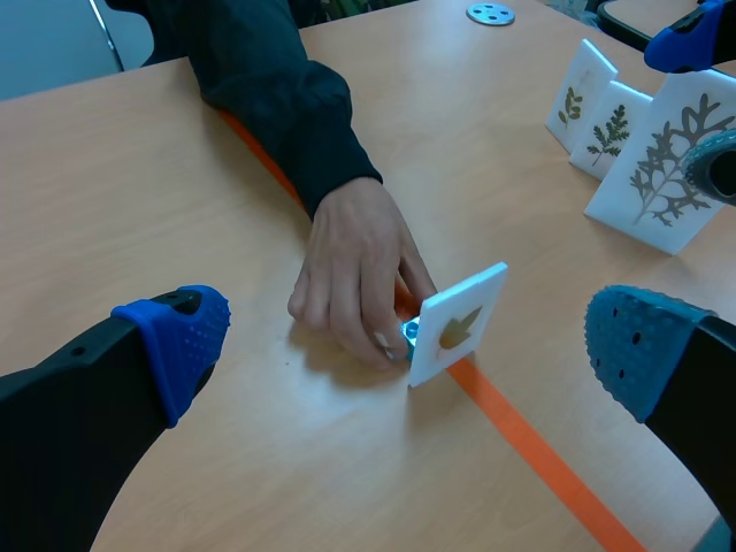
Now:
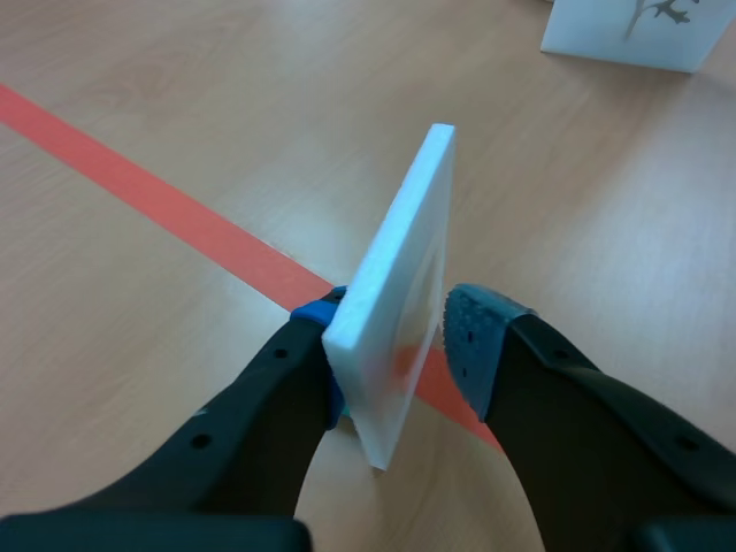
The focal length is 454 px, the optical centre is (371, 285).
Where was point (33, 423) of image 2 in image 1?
[268, 329]
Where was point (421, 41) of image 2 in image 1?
[511, 187]
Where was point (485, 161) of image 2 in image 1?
[525, 271]
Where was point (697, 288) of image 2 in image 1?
hidden
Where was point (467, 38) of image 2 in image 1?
[540, 193]
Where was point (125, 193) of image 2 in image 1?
hidden
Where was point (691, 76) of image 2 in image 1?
[670, 257]
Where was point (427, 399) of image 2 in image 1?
[455, 379]
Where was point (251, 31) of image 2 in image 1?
[412, 151]
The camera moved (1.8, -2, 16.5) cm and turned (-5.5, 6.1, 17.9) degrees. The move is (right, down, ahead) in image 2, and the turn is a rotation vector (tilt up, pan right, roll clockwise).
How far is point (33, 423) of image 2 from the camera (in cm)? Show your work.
Match in image 1: (268, 329)
Lens distortion: small
Without the rotation = (268, 329) rotated by (5.5, -6.1, -17.9) degrees = (230, 324)
Disparity in x = 230 - 33 = 197 px
Pixels from centre = 230 - 371 = -141 px
Depth = (focal length * move right - pixels from centre * move ahead) / disparity = (454 * 1.8 - (-141) * 16.5) / 197 = (817.2 - (-2326.5)) / 197 = 3143.7 / 197 = 16.0 cm
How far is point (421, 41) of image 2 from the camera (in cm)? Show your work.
Match in image 1: (511, 187)
Lens distortion: small
Without the rotation = (511, 187) rotated by (5.5, -6.1, -17.9) degrees = (420, 112)
Disparity in y = 112 - 41 = 71 px
Pixels from centre = 112 - 285 = -173 px
Depth = (focal length * move down - pixels from centre * move ahead) / disparity = (454 * (-2) - (-173) * 16.5) / 71 = (-908 - (-2854.5)) / 71 = 1946.5 / 71 = 27.4 cm
